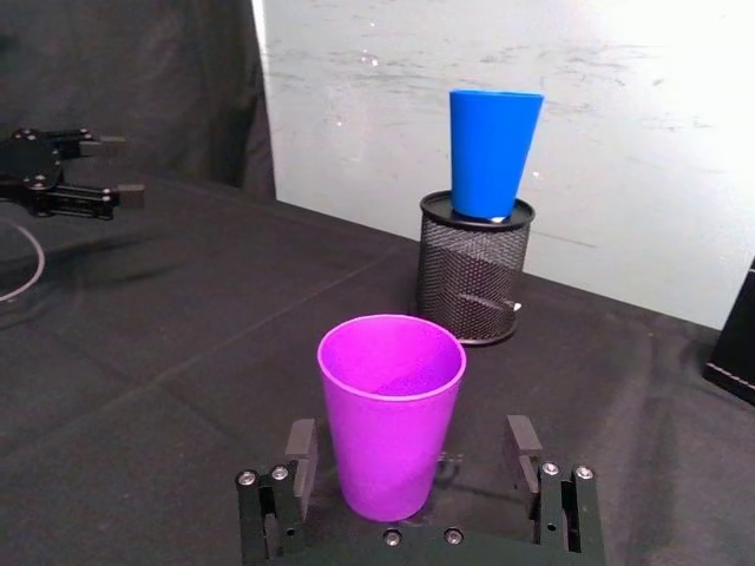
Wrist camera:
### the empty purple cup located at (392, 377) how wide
2.0 inches.

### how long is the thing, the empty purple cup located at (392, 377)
3.7 inches.

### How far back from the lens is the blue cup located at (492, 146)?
11.9 inches.

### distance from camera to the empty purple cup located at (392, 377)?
9.4 inches.

